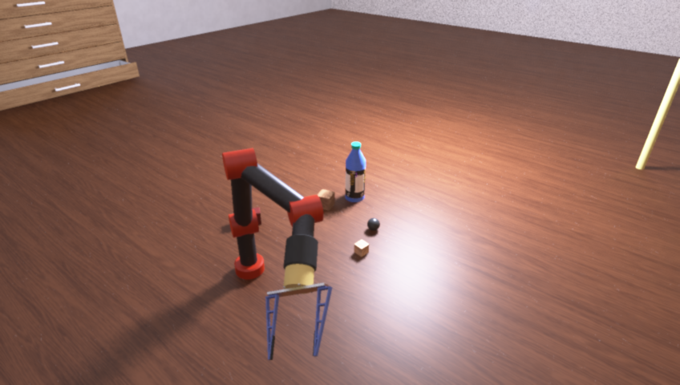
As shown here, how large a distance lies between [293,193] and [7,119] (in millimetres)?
1949

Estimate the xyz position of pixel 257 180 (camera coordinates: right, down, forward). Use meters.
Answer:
(-0.173, -0.026, 0.921)

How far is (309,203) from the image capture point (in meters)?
0.920

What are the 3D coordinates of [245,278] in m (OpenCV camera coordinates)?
(-0.251, 0.229, 1.165)

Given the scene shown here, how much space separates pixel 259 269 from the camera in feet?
3.836

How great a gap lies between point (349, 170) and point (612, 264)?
0.812 m

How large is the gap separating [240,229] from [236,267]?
0.434 feet

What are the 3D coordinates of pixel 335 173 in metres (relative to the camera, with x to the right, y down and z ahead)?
(-0.017, -0.072, 1.669)

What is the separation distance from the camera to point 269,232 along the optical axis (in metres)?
1.352

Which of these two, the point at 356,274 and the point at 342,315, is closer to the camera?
the point at 342,315

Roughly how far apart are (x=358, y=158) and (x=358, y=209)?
0.172m

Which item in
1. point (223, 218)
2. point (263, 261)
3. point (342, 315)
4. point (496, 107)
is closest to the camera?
point (342, 315)

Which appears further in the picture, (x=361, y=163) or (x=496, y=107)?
(x=496, y=107)

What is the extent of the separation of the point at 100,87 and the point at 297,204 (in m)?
2.177

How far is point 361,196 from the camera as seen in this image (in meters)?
1.494

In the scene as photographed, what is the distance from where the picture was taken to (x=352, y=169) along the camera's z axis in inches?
56.47

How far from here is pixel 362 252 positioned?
1.245 metres

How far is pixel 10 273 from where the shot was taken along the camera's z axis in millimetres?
1190

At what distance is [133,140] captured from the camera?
1915 millimetres

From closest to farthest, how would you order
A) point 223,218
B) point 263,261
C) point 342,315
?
1. point 342,315
2. point 263,261
3. point 223,218

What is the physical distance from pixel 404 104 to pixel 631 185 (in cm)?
110.5

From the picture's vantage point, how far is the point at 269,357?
80.3 centimetres

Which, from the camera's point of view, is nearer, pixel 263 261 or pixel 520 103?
pixel 263 261
